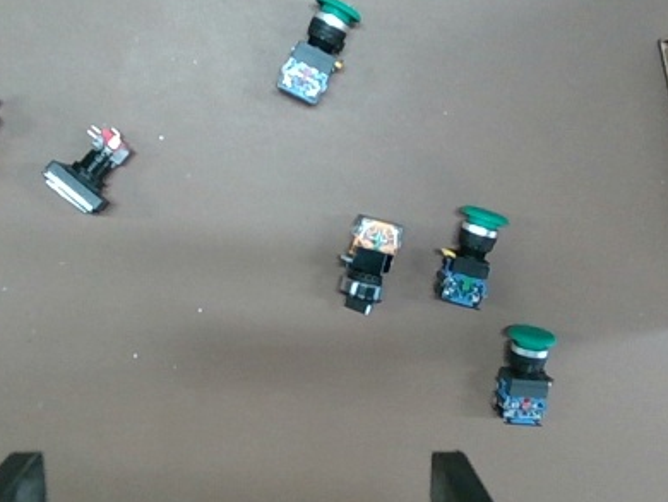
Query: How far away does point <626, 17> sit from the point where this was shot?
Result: 54 cm
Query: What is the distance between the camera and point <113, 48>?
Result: 51 cm
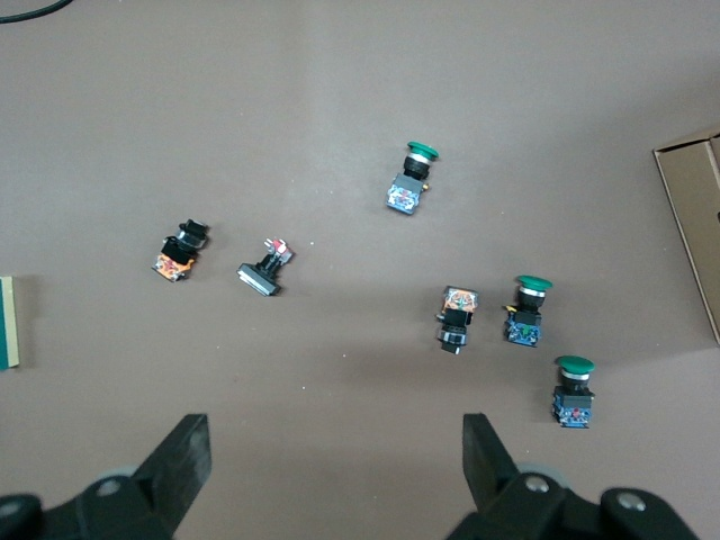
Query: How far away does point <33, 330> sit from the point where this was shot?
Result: 58 cm
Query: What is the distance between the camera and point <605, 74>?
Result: 49 cm
